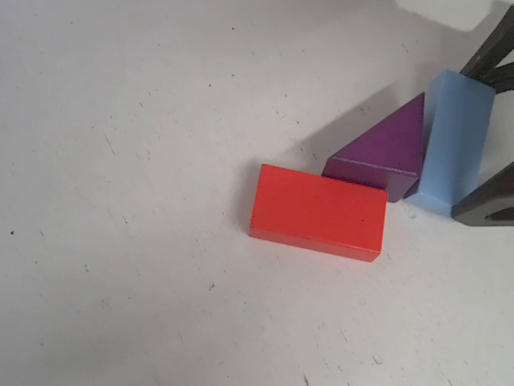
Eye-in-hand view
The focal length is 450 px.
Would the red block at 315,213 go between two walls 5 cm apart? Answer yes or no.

Yes

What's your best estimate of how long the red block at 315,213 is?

5.8 cm

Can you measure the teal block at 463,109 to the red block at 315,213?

8.7 cm

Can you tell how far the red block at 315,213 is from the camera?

20.1 cm

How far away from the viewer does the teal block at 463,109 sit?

21.4 cm

